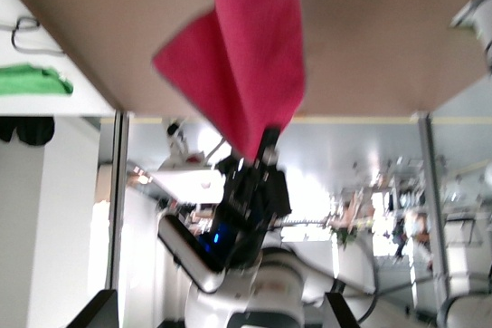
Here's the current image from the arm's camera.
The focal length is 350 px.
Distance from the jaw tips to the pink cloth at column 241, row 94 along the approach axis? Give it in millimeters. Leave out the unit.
301
